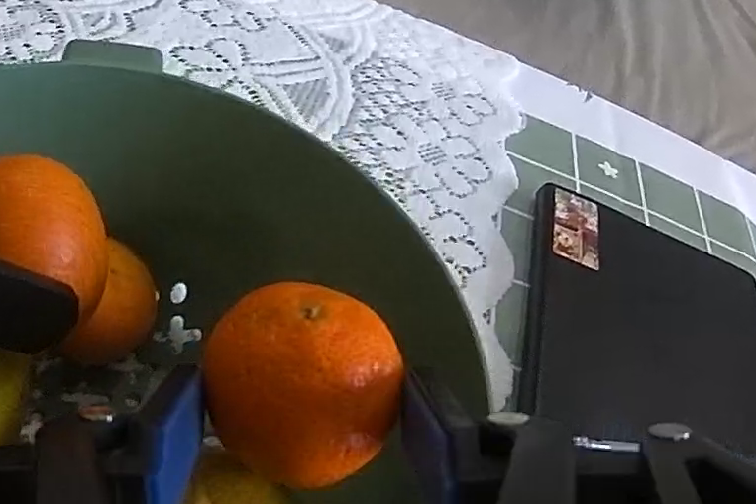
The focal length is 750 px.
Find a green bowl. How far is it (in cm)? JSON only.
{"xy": [219, 190], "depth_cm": 23.9}
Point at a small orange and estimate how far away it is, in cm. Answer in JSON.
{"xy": [302, 369], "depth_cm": 13.6}
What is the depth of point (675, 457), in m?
0.081
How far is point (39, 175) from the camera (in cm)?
16.5
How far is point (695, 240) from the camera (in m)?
0.399
